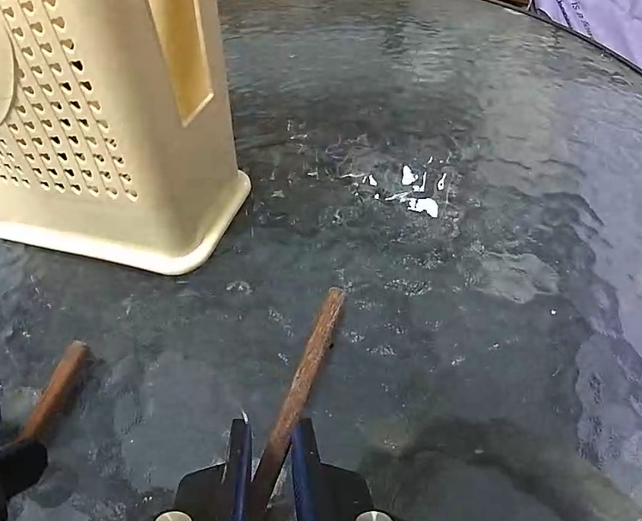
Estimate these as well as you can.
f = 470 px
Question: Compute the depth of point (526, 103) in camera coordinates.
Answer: 10.4 in

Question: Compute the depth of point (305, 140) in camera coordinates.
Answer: 9.2 in

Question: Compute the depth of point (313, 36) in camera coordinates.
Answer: 13.6 in

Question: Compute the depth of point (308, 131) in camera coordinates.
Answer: 9.4 in

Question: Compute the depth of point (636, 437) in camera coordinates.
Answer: 4.8 in

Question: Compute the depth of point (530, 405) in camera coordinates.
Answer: 5.2 in

